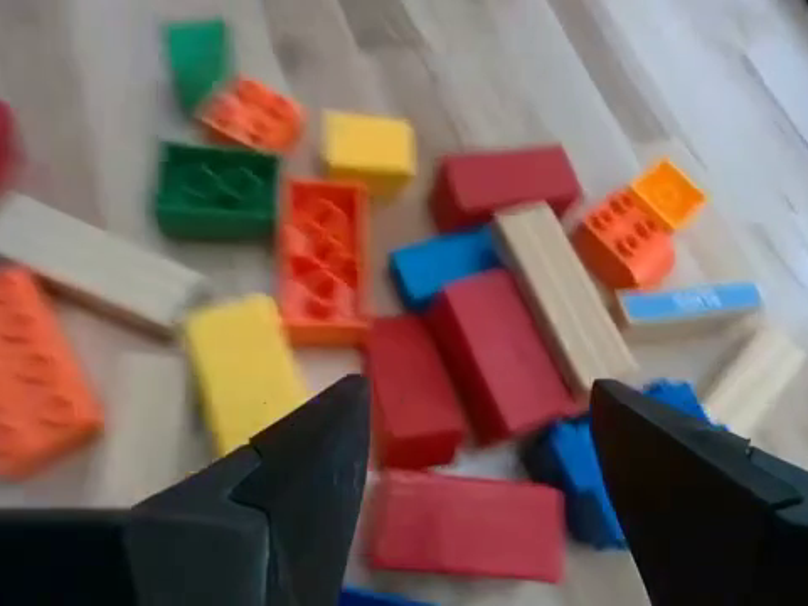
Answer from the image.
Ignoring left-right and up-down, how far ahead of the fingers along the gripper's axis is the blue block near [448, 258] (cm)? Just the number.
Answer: 12.6
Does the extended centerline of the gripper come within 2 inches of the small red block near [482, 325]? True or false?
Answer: true
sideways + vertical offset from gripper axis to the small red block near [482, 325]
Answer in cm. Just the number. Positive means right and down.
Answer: [0.6, 2.2]
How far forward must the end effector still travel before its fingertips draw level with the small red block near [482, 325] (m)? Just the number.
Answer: 0.092
